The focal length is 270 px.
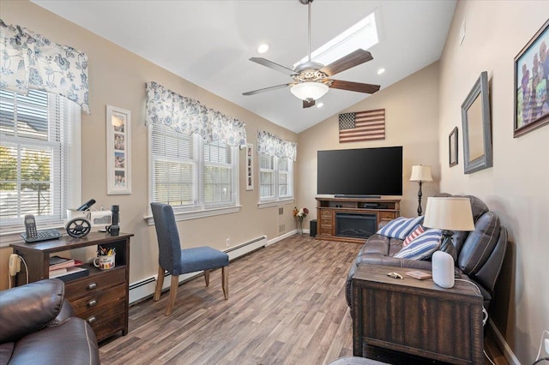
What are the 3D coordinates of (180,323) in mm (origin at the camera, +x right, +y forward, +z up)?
(-817, 2391, -1228)

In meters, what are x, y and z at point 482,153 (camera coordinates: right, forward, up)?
(1.82, 2.41, 0.25)

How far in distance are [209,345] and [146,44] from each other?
9.16 ft

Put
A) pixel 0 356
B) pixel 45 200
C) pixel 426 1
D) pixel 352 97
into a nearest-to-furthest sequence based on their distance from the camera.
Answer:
pixel 0 356 < pixel 45 200 < pixel 426 1 < pixel 352 97

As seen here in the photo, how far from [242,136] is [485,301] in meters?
3.62

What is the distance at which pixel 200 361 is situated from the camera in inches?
74.6

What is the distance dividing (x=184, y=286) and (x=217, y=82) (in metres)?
2.63

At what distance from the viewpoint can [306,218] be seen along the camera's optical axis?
6715mm

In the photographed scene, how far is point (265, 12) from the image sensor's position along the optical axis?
9.18 ft

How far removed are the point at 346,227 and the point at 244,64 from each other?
3.97 m

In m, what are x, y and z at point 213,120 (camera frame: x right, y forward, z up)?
(-0.85, 3.80, 0.86)

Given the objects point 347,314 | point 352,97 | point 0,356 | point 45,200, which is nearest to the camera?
point 0,356

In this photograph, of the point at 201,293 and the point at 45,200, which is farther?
the point at 201,293

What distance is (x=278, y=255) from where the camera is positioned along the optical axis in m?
4.66

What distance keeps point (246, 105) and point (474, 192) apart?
3382 mm

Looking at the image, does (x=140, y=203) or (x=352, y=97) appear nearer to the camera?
(x=140, y=203)

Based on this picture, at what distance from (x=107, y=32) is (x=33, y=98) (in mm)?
862

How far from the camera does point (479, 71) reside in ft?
8.48

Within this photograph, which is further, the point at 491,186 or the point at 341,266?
the point at 341,266

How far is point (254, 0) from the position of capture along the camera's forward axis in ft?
8.59

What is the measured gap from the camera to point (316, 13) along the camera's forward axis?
3010 mm

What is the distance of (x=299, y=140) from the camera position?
22.4 feet

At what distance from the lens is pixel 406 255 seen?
2.35m
